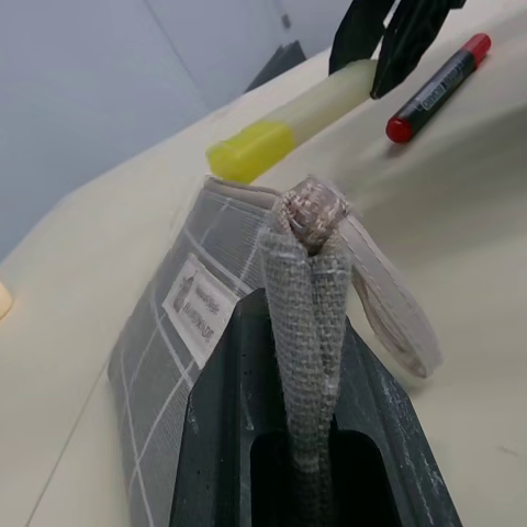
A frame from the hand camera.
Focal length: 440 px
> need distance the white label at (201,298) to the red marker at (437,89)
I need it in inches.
approx. 9.1 in
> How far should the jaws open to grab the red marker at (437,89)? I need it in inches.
approx. 0.8 in
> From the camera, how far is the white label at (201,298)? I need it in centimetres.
approx. 16.1 cm
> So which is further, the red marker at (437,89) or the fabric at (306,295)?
the red marker
